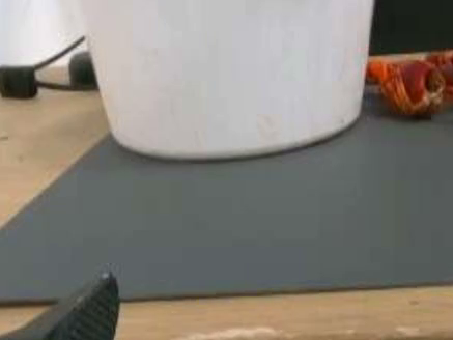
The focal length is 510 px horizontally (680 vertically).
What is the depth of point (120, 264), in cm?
20.0
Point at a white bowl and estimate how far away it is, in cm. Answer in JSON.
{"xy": [224, 46], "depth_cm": 27.7}
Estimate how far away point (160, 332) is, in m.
0.16
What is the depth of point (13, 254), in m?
0.21
